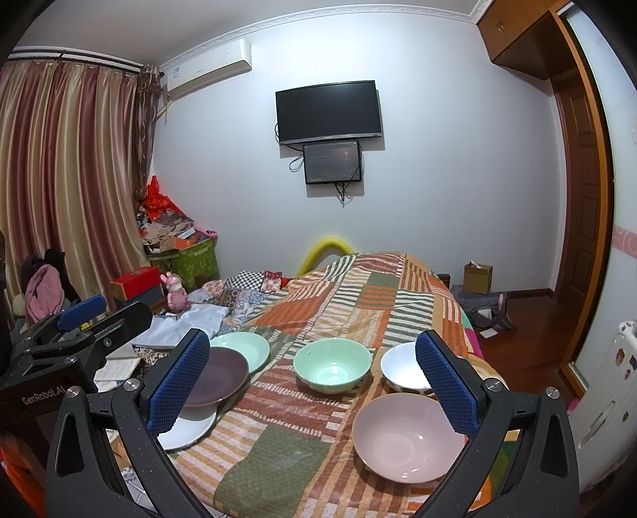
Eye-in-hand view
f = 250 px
(1) What depth would a depth sensor at the camera report for the point at <350, 219>?
Solution: 173.1 centimeters.
(2) How far is the point at <235, 103> from me, looking through this camera?
Solution: 161.3 centimeters.
(3) Give the pixel coordinates of a patchwork bedspread. Don't guess: give skip if it isn't shown.
Solution: <319, 418>
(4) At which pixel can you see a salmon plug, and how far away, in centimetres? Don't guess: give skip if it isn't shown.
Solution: skip
(5) Where in the image do you see the pink bowl, and how far from the camera (in centimetres)? Don't guess: give skip if it isn't shown.
Solution: <406, 436>, 27.4 centimeters
